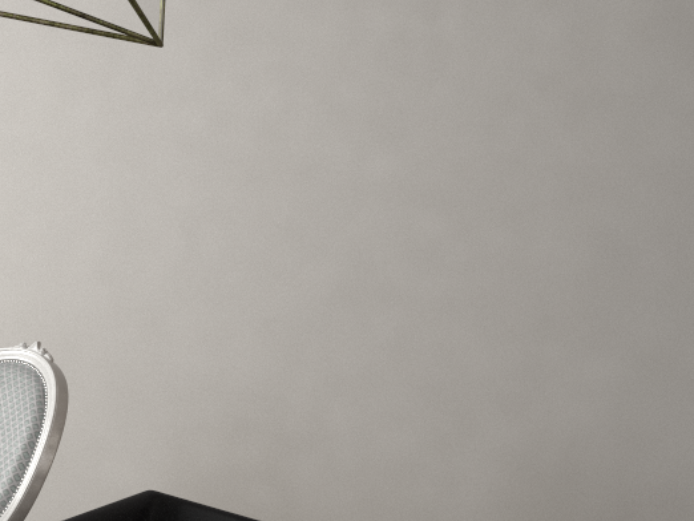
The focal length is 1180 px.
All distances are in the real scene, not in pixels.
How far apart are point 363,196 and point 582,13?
36.5 inches

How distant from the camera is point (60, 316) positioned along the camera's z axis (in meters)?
3.94

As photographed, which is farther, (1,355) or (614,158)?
(614,158)

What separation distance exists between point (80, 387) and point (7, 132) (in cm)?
91

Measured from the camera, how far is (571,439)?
12.9 ft

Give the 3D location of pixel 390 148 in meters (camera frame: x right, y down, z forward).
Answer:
(0.14, -0.37, 3.97)

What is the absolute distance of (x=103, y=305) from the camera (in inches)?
155

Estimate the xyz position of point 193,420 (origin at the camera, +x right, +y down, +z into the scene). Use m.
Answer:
(-0.52, 0.54, 3.92)

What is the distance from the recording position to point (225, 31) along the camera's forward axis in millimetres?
3991

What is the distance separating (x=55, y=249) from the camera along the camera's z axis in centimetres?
395

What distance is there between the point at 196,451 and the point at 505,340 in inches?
42.9

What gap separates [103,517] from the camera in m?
2.02

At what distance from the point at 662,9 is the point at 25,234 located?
7.33 ft

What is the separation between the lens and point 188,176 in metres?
3.97

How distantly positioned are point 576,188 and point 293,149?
935mm

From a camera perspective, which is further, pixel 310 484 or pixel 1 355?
pixel 310 484

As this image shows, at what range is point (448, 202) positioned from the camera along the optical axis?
3964 millimetres

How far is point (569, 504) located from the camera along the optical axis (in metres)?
3.91

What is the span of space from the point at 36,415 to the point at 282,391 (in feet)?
6.39

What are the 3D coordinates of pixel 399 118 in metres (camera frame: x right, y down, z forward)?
(0.17, -0.47, 3.98)

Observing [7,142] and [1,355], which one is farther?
[7,142]
